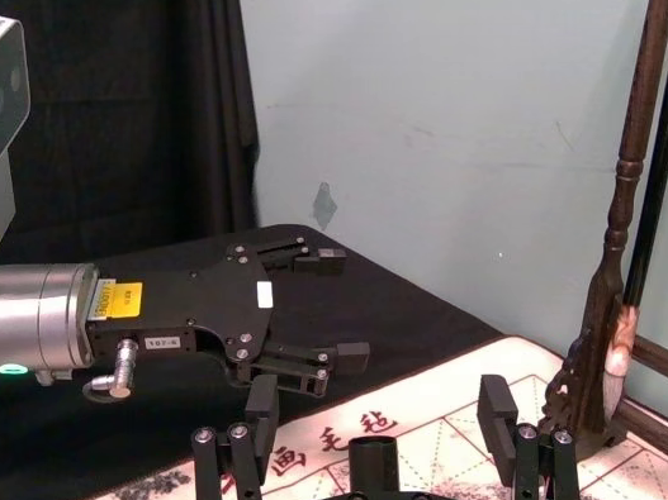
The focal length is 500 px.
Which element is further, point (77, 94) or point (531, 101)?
point (77, 94)

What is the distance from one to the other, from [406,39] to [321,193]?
28.4 cm

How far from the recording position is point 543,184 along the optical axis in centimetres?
43.1

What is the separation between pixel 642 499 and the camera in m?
0.302

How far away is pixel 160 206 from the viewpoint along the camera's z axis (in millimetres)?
908

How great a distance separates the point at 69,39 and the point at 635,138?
79.0 centimetres

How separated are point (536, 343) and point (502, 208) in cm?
13.2

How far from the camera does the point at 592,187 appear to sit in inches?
15.42

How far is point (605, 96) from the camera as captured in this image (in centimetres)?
36.7

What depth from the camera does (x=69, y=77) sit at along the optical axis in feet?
2.504

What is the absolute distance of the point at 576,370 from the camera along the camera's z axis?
0.303 metres

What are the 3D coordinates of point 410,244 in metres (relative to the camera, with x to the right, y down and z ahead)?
(0.093, -0.007, 0.607)

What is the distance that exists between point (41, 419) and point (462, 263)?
0.406 meters

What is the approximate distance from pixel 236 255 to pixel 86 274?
0.265 ft

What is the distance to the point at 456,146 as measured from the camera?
510 millimetres

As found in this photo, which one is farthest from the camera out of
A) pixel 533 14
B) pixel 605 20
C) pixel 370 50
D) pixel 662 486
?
pixel 370 50

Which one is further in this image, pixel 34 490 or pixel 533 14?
pixel 533 14

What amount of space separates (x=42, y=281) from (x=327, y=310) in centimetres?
32.2

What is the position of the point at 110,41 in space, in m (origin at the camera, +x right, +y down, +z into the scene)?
(-0.351, -0.330, 0.786)

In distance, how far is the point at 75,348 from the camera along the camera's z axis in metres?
0.260

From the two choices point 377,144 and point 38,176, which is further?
point 38,176

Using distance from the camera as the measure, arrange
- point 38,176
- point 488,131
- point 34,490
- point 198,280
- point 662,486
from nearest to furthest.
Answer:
point 198,280, point 662,486, point 34,490, point 488,131, point 38,176

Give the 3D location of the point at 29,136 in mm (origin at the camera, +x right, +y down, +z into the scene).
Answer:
(-453, -171, 752)
